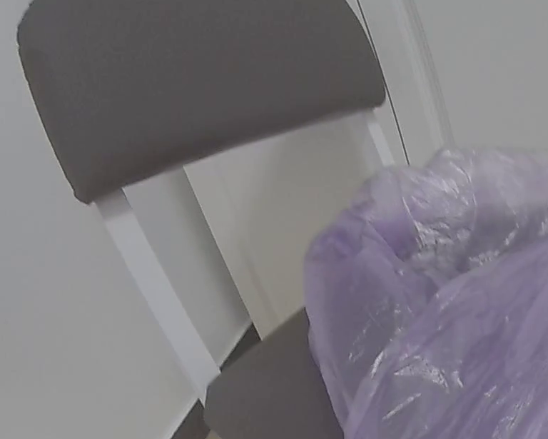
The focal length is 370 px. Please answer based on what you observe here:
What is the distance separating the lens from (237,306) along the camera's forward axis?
3.570 feet

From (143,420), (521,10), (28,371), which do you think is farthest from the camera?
(143,420)

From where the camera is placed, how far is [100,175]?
10.27 inches

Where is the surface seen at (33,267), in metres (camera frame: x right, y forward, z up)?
(-0.432, 0.599, -0.072)

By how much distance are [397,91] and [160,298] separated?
1.454ft

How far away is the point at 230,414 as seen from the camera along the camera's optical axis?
9.42 inches

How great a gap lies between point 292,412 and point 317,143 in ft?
1.486

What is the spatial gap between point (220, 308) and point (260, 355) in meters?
0.761

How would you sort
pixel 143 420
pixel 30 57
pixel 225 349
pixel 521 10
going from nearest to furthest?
pixel 30 57 < pixel 521 10 < pixel 143 420 < pixel 225 349

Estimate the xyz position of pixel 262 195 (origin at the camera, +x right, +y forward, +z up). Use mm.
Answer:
(-20, 663, 42)

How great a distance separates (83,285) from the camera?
68.1 cm

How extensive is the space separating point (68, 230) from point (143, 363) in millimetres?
323

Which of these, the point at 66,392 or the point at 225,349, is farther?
the point at 225,349

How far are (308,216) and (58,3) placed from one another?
479mm

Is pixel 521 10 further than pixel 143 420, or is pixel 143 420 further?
pixel 143 420

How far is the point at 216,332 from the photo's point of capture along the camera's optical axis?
3.233 feet

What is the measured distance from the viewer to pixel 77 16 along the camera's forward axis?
0.853ft

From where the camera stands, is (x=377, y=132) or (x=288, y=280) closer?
(x=377, y=132)

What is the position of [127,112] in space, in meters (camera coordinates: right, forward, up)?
(-0.110, 0.270, 0.082)

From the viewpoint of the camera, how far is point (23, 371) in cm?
52.2

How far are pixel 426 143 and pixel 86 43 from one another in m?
0.462

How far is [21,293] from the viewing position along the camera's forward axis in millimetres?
564

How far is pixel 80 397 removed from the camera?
0.599 metres
